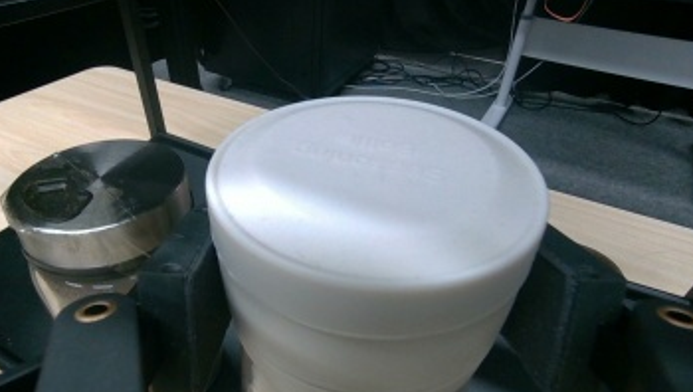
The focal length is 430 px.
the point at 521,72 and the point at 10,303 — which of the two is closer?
the point at 10,303

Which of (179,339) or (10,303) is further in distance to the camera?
(10,303)

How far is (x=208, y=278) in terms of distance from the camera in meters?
0.073

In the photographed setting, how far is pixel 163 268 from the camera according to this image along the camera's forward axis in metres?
0.068

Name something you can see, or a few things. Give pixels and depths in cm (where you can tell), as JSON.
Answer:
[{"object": "metal-lidded jar", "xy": [96, 204], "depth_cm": 14.0}, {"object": "white-lidded jar", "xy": [375, 250]}]

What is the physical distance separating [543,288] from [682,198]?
1791 mm

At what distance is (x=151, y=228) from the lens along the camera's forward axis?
0.143 metres

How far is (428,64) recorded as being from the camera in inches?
89.17

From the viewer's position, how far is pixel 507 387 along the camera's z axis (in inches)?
8.79

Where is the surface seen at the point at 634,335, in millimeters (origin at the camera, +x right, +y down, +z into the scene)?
(42, 21, 66)

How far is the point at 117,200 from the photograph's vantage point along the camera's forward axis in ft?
0.468

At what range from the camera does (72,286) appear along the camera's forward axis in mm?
140

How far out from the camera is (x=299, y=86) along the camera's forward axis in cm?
180.2

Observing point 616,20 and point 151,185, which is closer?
point 151,185

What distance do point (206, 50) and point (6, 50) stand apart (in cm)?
84.6

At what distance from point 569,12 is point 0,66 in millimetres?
1796

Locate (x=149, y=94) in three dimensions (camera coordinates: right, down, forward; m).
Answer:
(-0.163, -0.084, 0.346)

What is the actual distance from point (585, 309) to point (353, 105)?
54 millimetres
